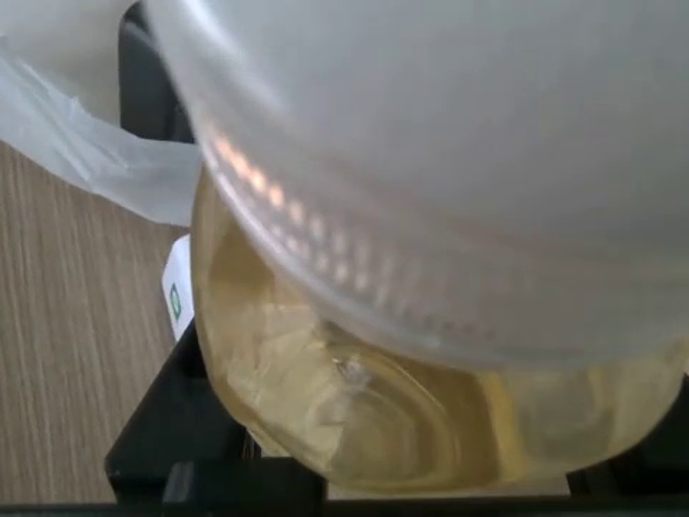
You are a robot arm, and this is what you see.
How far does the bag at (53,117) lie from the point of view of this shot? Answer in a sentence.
It's about 242mm away.
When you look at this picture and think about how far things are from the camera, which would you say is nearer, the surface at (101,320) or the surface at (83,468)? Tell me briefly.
Closer: the surface at (83,468)
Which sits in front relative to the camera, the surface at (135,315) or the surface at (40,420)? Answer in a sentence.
The surface at (40,420) sits closer.
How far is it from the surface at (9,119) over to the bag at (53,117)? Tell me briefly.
Straight line: 50mm.
